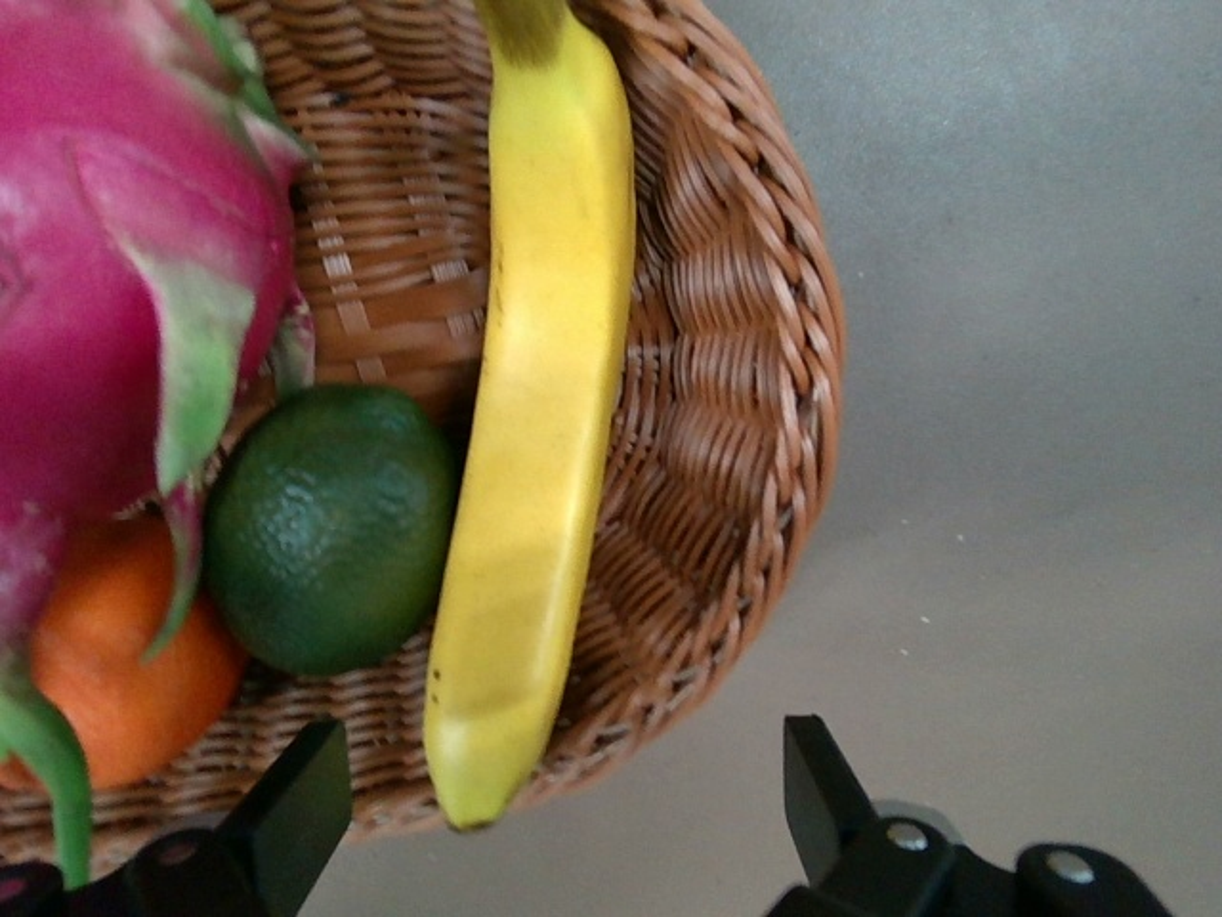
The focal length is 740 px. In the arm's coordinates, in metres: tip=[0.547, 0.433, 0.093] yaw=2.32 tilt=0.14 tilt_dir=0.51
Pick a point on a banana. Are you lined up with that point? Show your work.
Banana: at (545, 383)
Going straight down, the gripper lands at: (575, 670)
Error right in the image ≈ -0.007 m
Error up in the image ≈ 0.072 m
Image right, in the arm's axes = (cos(yaw), sin(yaw)) = (cos(2.32), sin(2.32)) = (-0.681, 0.732)
Image up, in the arm's axes = (-sin(yaw), cos(yaw)) = (-0.732, -0.681)
Move = error right · image right + error up · image up = -0.007 · (-0.681, 0.732) + 0.072 · (-0.732, -0.681) = (-0.048, -0.054) m
Goal = tip + move = (0.547, 0.433) + (-0.048, -0.054) = (0.499, 0.379) m
Length of the move = √((-0.048)² + (-0.054)²) = 0.072 m
Lined up (within 0.02 m)? 0.072 ≥ 0.02, so no
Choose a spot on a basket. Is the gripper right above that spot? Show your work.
Basket: at (736, 440)
Going straight down, the gripper lands at: (575, 670)
Error right in the image ≈ 0.042 m
Error up in the image ≈ 0.055 m
Image right, in the arm's axes = (cos(yaw), sin(yaw)) = (cos(2.32), sin(2.32)) = (-0.681, 0.732)
Image up, in the arm's axes = (-sin(yaw), cos(yaw)) = (-0.732, -0.681)
Move = error right · image right + error up · image up = 0.042 · (-0.681, 0.732) + 0.055 · (-0.732, -0.681) = (-0.069, -0.007) m
Goal = tip + move = (0.547, 0.433) + (-0.069, -0.007) = (0.478, 0.426) m
Length of the move = √((-0.069)² + (-0.007)²) = 0.069 m
Lined up (within 0.02 m)? 0.069 ≥ 0.02, so no
